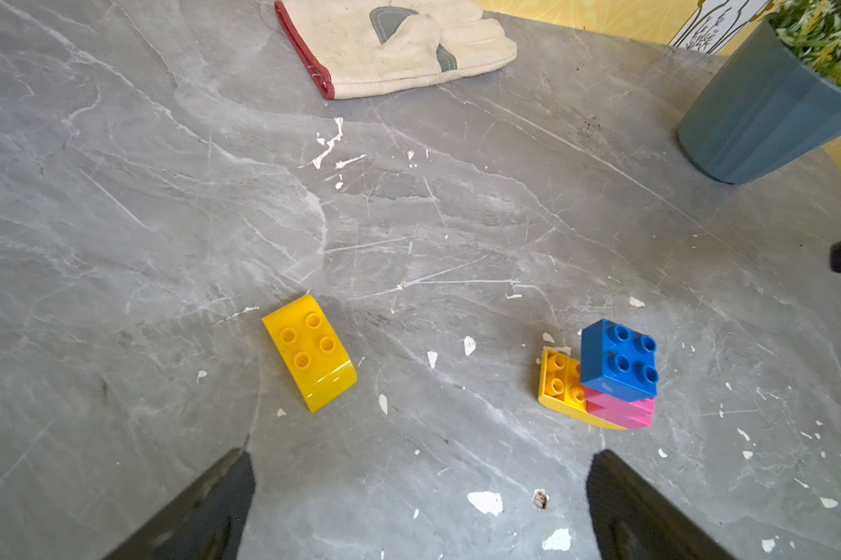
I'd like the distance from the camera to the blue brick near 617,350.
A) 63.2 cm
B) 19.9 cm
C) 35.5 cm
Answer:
B
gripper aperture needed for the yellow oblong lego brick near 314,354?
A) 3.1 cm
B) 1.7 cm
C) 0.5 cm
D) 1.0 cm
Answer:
A
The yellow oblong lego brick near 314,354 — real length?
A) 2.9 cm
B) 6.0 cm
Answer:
B
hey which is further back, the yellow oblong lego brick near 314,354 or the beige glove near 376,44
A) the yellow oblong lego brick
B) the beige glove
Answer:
B
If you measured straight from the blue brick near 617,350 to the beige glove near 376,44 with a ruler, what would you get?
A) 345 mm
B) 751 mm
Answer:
A
